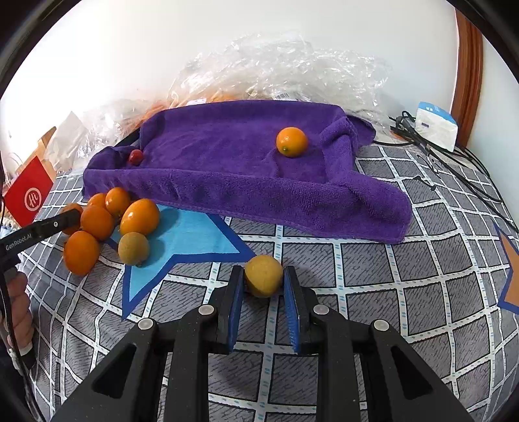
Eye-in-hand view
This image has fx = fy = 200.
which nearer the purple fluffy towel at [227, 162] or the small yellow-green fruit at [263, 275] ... The small yellow-green fruit
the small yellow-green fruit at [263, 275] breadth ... 2 cm
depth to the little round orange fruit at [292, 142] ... 19 cm
